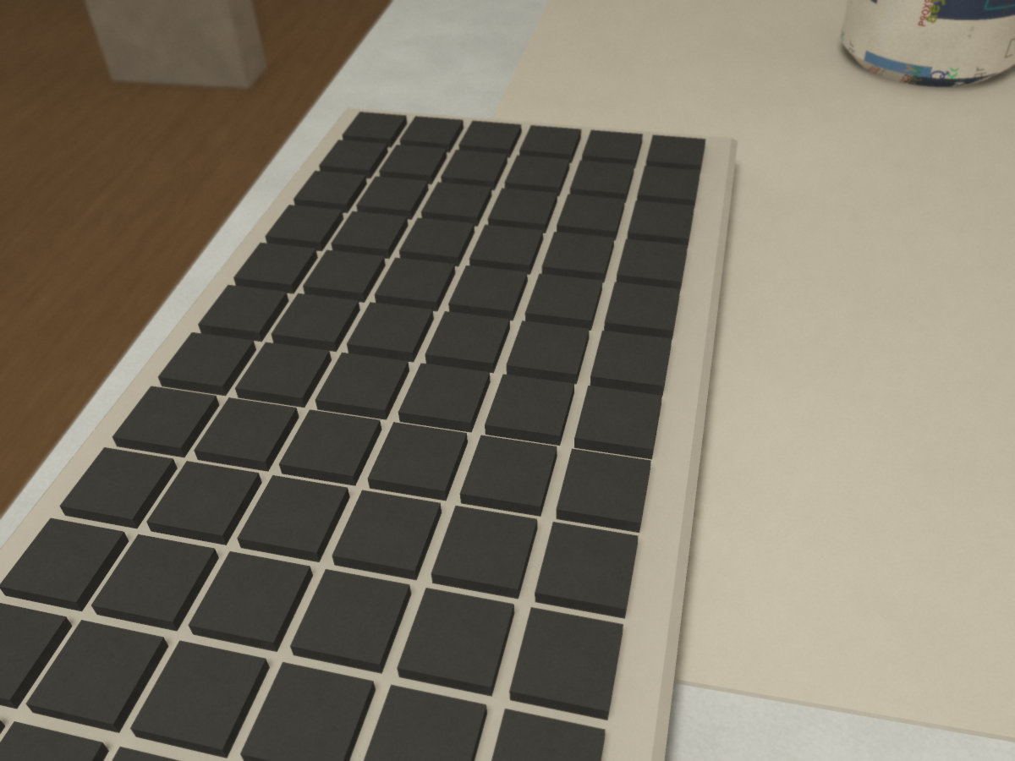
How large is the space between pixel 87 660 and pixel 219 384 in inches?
2.68

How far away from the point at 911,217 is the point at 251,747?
0.23 meters

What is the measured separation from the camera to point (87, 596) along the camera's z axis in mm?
165

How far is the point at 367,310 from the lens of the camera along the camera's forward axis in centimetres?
22.0

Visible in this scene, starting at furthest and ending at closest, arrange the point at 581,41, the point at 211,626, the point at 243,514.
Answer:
the point at 581,41, the point at 243,514, the point at 211,626

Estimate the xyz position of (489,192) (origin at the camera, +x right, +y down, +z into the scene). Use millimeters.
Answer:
(-5, -53, 258)

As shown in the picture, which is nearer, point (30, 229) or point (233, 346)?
point (233, 346)

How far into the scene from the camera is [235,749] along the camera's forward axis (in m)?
0.14

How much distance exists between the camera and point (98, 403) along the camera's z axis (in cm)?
22.7

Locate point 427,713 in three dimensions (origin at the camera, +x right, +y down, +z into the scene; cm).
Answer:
(-1.3, 5.2, 14.4)

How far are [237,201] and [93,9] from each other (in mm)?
678

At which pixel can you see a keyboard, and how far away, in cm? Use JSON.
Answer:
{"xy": [395, 468], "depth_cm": 18.3}

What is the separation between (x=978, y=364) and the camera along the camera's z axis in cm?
22.3

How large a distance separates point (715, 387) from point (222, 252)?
0.15m

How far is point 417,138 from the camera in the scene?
28.3 cm

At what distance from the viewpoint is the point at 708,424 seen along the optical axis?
0.21 m

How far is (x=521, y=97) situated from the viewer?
0.34 meters

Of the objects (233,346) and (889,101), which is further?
(889,101)
